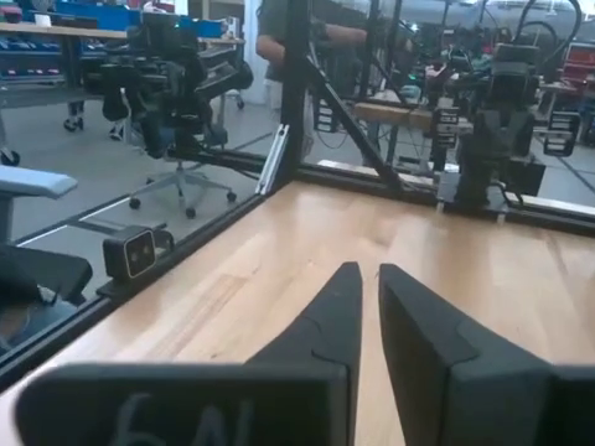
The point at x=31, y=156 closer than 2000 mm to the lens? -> No.
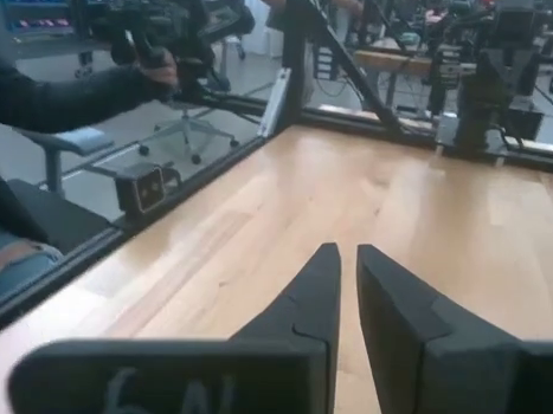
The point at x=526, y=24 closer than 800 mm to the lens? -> Yes.
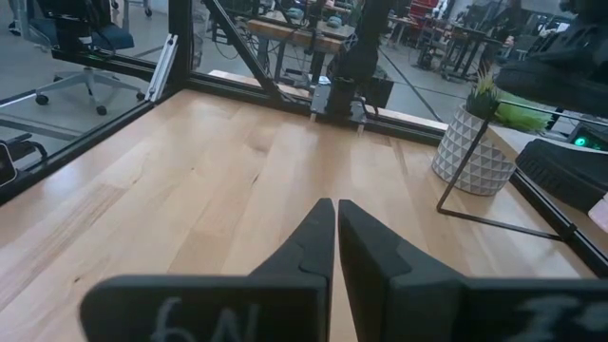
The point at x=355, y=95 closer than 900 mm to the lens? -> Yes.
